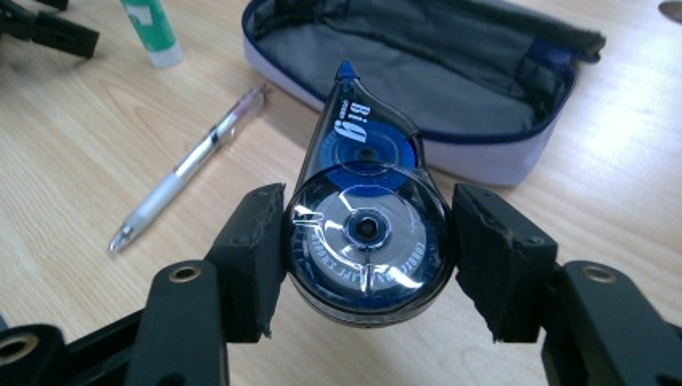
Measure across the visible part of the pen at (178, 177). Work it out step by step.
Actual size: about 14.5 cm
Opposite edges: (109, 249), (266, 89)
Size in pixels = sqrt((266 - 109)^2 + (249 - 89)^2) = 224 px
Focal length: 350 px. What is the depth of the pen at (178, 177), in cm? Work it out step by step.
Depth = focal length * actual size / size in pixels = 350 * 14.5 / 224 = 22.7 cm
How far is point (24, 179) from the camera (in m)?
0.220
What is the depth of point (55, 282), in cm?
18.1
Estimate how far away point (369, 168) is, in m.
0.094
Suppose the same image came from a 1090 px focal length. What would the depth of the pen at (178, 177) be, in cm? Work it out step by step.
Depth = focal length * actual size / size in pixels = 1090 * 14.5 / 224 = 70.6 cm
